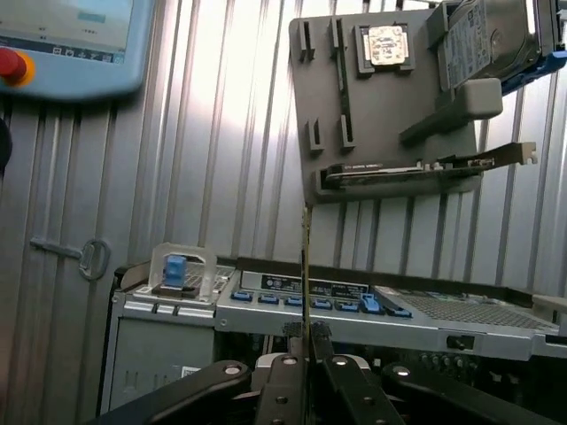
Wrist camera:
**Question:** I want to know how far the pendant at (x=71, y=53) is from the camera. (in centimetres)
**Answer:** roughly 36.6 cm

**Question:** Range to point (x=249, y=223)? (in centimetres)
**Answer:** roughly 40.4 cm

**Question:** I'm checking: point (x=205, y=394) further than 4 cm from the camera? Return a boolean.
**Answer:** true

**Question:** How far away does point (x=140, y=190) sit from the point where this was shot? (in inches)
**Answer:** roughly 15.7 in

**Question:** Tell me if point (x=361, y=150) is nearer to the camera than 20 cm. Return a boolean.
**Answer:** false

